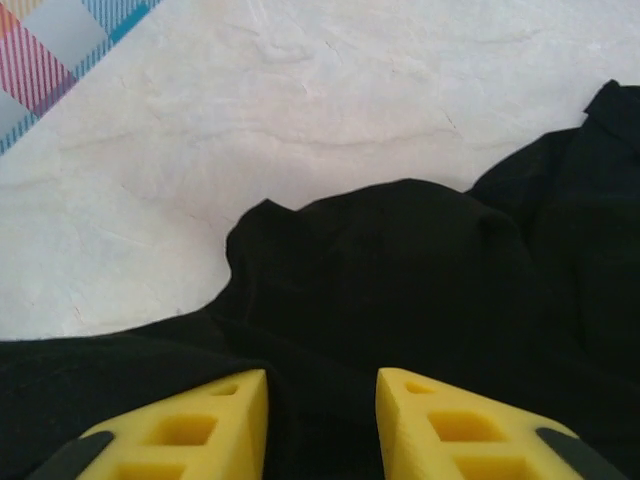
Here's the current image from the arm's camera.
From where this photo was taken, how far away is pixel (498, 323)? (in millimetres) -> From the viewpoint of this photo, pixel (498, 323) is 237 mm away.
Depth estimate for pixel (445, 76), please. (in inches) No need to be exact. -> Measured from the camera, pixel (445, 76) is 16 in away.
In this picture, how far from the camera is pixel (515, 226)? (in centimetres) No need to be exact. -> Pixel (515, 226) lies at roughly 25 cm from the camera.
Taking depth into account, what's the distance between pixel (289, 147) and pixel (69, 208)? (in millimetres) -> The direct distance between pixel (289, 147) and pixel (69, 208) works out to 275 mm.
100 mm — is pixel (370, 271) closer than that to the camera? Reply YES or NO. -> NO
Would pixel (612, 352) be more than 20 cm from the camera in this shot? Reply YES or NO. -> YES
